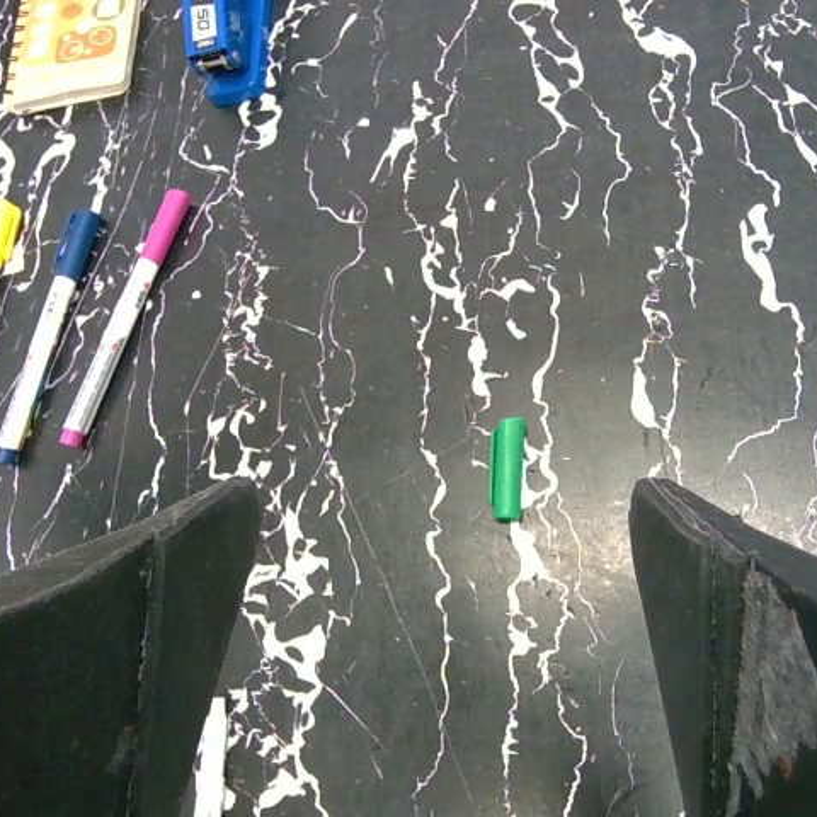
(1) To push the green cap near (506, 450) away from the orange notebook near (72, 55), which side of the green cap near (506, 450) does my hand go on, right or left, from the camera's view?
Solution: Left
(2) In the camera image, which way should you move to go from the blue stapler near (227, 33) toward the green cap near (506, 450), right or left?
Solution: Right
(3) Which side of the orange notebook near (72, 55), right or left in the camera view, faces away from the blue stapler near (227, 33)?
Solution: Left
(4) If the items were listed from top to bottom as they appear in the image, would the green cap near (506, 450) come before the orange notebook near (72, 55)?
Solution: No
